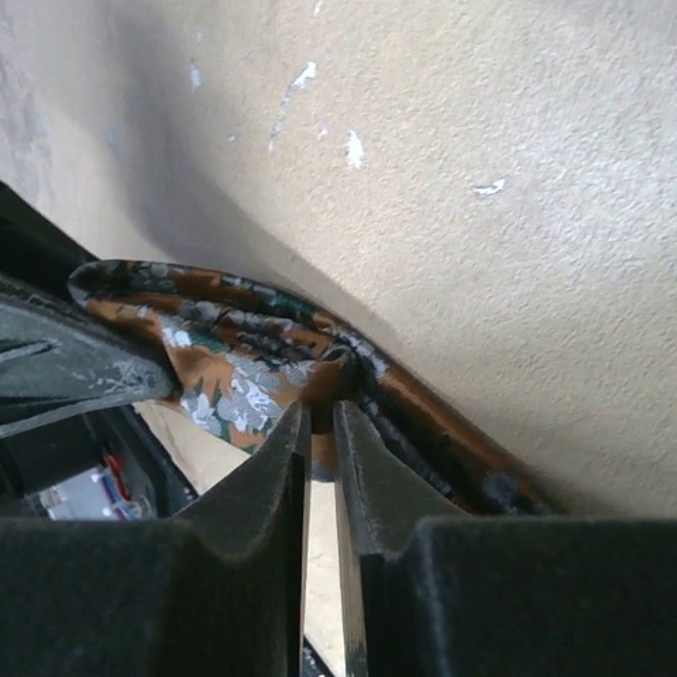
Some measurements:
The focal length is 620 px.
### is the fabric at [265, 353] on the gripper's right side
No

